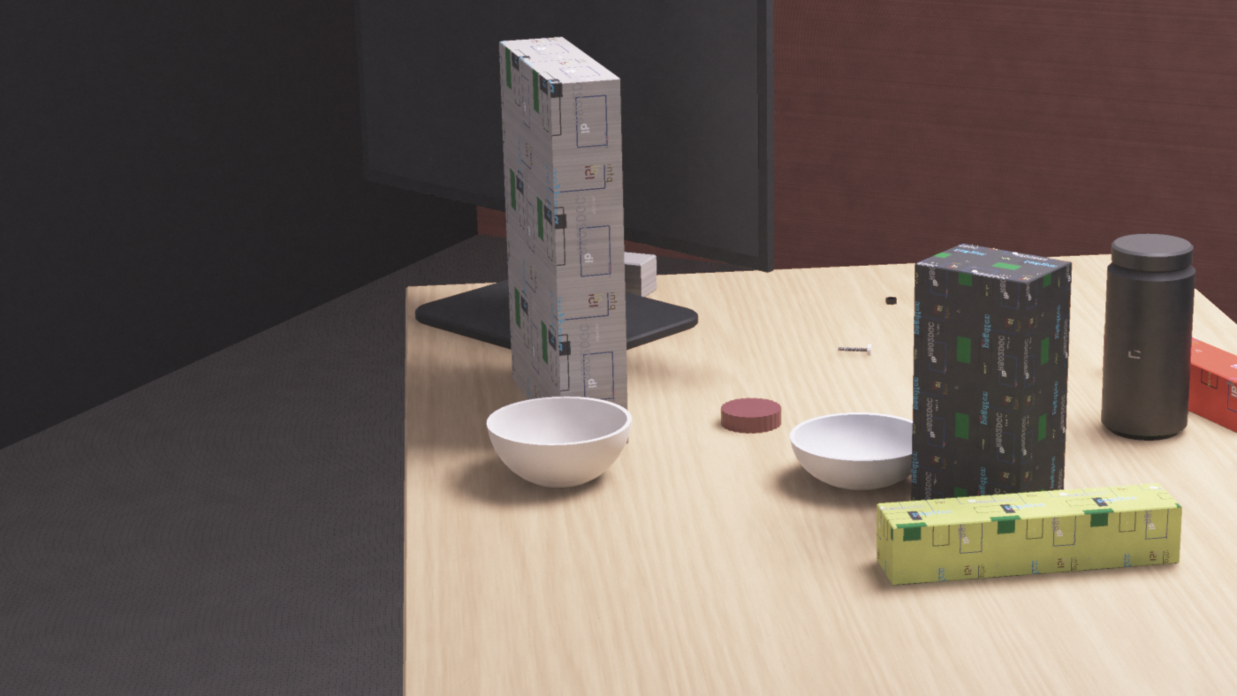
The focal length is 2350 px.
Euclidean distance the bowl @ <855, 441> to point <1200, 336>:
0.43 metres
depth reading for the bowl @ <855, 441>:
1.74 metres
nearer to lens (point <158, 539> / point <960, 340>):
Point <960, 340>
